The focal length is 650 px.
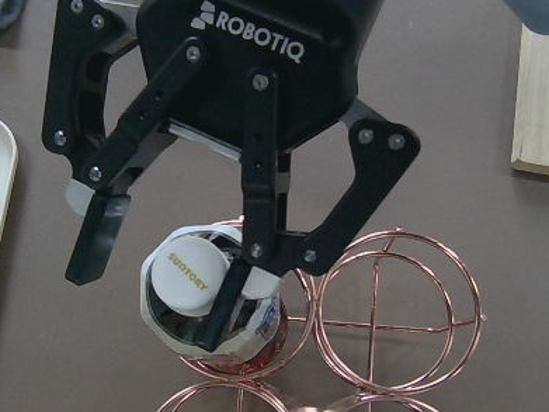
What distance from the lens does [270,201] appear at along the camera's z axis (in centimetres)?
23.1

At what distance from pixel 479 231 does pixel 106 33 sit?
0.34 metres

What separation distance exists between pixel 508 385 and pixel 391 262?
11.8 cm

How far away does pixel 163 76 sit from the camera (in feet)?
0.75

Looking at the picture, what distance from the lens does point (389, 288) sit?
0.48 meters

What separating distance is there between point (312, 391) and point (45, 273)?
0.21 m

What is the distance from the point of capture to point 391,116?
520mm

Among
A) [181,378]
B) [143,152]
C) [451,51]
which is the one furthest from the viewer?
[451,51]

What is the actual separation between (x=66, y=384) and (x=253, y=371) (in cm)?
13.7

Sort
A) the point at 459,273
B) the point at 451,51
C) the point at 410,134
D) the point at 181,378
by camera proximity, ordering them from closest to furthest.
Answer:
1. the point at 410,134
2. the point at 181,378
3. the point at 459,273
4. the point at 451,51

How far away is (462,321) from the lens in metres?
0.47

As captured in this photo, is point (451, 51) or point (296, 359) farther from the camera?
point (451, 51)

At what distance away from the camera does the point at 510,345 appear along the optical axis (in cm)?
46.7

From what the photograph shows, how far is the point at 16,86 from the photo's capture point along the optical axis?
1.700 feet

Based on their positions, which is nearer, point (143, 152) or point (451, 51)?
point (143, 152)

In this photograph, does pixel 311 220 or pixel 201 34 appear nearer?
pixel 201 34

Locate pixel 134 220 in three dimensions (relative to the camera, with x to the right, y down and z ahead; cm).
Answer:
(-10.5, 1.1, 48.7)

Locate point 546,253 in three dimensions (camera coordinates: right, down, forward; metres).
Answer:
(0.200, 0.036, 0.489)

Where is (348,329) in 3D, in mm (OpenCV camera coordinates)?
(53, 89, 466)

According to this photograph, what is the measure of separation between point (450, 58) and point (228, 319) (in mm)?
356

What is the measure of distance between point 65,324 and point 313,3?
331 millimetres

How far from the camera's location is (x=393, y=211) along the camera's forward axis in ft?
1.63

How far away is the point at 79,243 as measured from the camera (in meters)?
0.26
